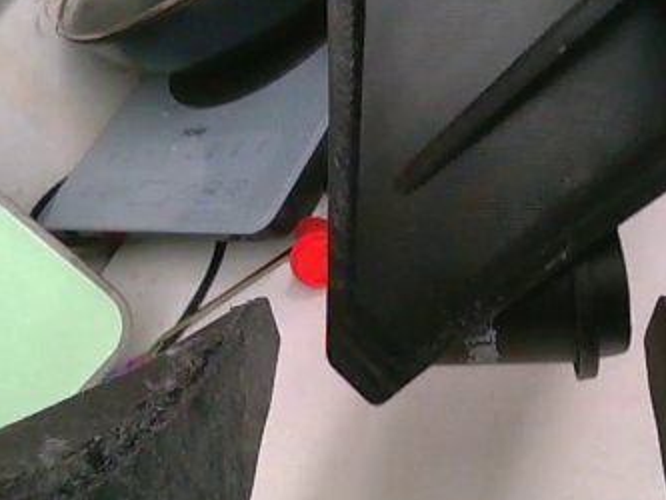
Let me know the depth of the spot at (x=431, y=423). That's 37.0 cm.
Let me know the depth of the spot at (x=555, y=475). That's 31.8 cm.
Let me know the depth of the spot at (x=295, y=113). That's 53.0 cm.
Let me know the depth of the spot at (x=195, y=187). That's 54.3 cm.
Let me know the depth of the spot at (x=317, y=247). That's 45.9 cm.
Let me know the depth of the spot at (x=317, y=145). That's 49.3 cm.
What distance is the spot at (x=77, y=355) from the camera at? That's 46.5 cm.
